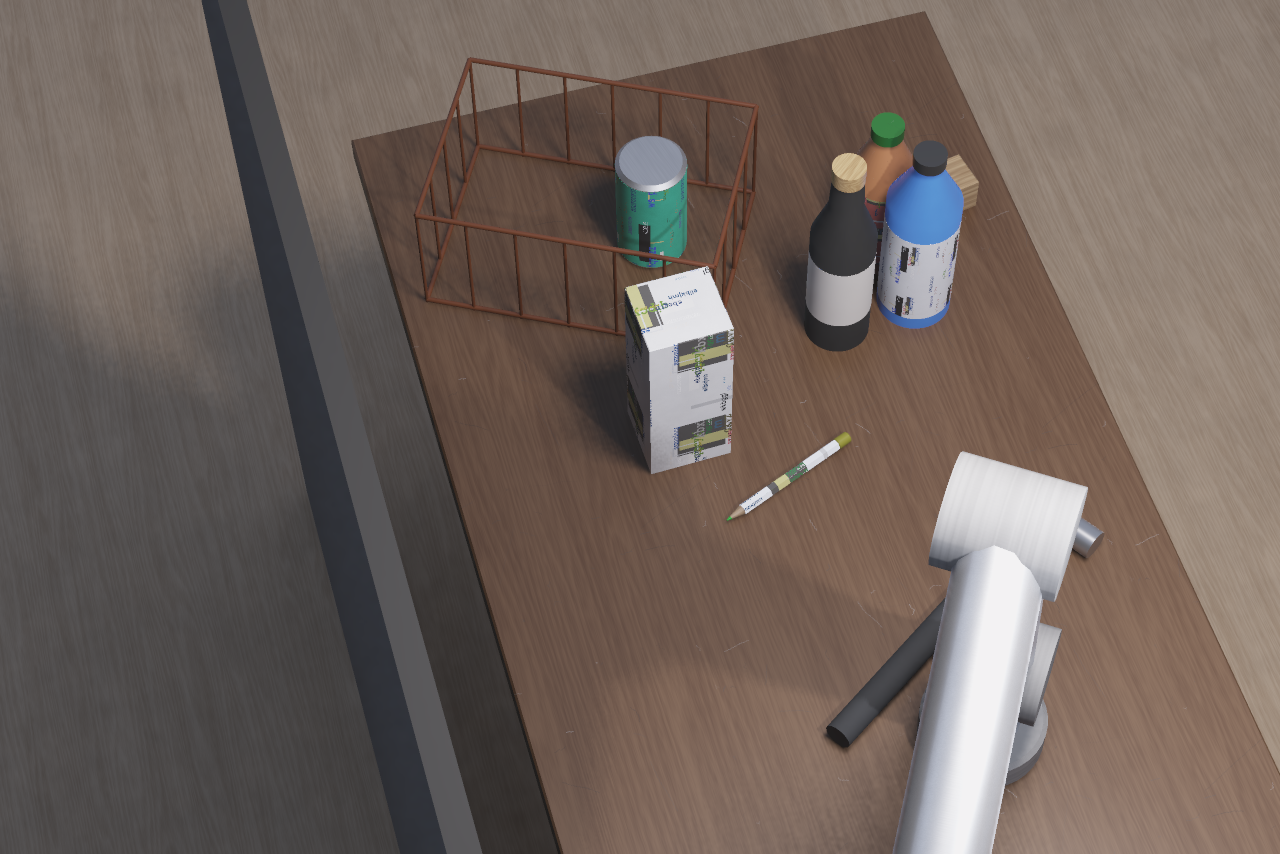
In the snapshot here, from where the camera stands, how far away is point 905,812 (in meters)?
1.74

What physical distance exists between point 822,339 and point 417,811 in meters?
0.73

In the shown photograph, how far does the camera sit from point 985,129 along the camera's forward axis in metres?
3.40

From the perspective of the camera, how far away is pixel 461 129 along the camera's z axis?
2518 mm

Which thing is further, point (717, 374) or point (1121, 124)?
point (1121, 124)

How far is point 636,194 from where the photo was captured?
243.7cm

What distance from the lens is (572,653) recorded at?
90.60 inches

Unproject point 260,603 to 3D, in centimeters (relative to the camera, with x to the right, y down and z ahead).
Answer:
(-42.8, 19.9, 303.2)

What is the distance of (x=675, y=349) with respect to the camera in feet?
7.39

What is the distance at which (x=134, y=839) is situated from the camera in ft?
9.42

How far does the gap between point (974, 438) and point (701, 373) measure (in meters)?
0.28

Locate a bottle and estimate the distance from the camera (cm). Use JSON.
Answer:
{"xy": [841, 261], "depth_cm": 236.0}

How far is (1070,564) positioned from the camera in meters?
2.34

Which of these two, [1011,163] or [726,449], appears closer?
[726,449]

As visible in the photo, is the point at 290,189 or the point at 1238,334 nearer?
the point at 290,189

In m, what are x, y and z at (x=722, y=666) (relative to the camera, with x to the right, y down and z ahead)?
(0.070, 0.204, 2.292)

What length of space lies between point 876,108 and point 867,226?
31.8 centimetres

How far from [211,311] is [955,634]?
1.68 m
